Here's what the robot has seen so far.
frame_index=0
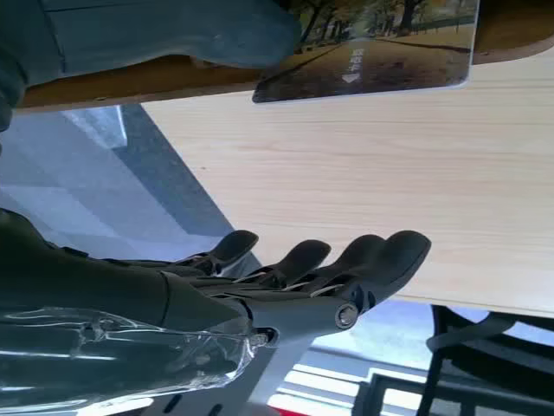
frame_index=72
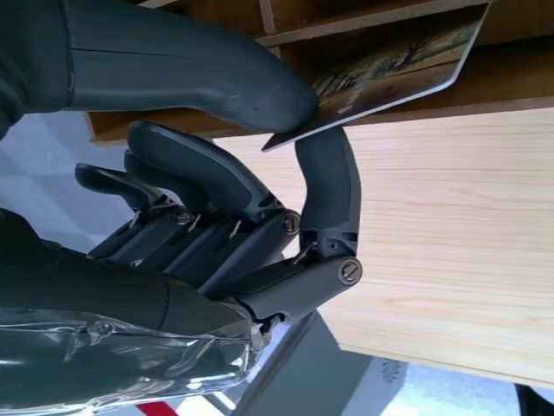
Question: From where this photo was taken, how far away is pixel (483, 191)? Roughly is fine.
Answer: 0.25 m

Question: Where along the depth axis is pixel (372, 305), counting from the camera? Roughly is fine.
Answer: 0.37 m

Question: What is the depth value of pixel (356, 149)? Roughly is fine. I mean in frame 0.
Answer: 0.30 m

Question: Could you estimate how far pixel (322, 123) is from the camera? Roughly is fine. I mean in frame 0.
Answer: 0.29 m

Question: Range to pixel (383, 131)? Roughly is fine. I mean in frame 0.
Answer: 0.28 m

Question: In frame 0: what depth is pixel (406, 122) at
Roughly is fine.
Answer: 0.27 m

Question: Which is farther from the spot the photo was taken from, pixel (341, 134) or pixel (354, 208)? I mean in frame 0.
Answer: Pixel (354, 208)

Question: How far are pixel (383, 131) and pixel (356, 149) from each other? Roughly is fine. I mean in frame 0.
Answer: 0.03 m

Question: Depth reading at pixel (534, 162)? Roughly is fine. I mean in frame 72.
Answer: 0.22 m

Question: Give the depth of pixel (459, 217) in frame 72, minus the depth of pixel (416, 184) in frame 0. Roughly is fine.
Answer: -0.04 m

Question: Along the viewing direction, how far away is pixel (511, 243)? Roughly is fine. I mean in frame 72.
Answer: 0.27 m

